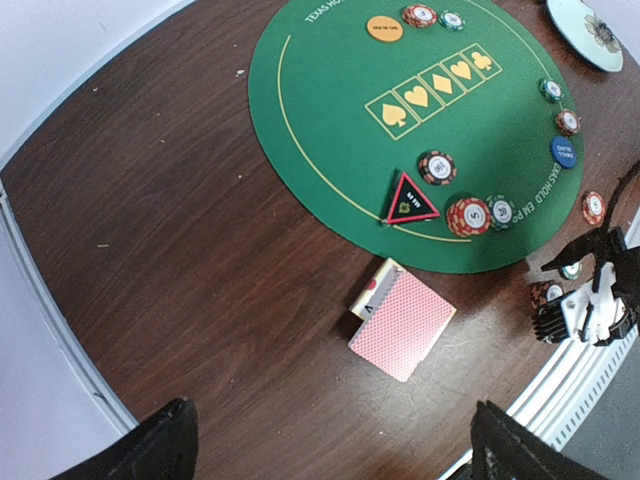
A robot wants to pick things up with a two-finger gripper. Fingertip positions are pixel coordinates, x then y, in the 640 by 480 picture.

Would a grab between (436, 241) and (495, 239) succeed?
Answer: No

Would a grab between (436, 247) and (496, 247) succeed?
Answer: No

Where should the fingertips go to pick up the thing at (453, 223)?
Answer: [[453, 193], [477, 244]]

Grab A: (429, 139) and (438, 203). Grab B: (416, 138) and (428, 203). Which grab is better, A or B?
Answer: A

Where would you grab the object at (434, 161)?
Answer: [[416, 150], [454, 190]]

